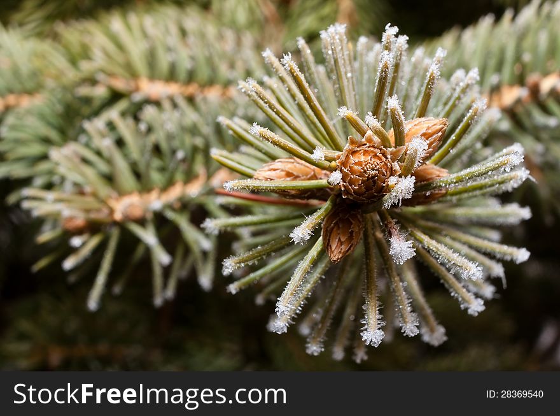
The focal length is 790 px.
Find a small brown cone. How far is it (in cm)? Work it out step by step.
Position in the image: (294, 174)
Edge pixels: (261, 167), (329, 192)
Apparent size = √((329 − 261)² + (192 − 167)²) = 72 px
True size ≈ 1.1 cm
Distance from the camera = focal length × true size ÷ apparent size = 790 × 1.1 ÷ 72 = 12.1 cm
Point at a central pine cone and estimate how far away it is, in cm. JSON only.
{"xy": [364, 172], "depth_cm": 10.8}
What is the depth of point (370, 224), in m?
0.12
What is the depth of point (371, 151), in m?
0.11
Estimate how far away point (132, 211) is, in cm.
15.4
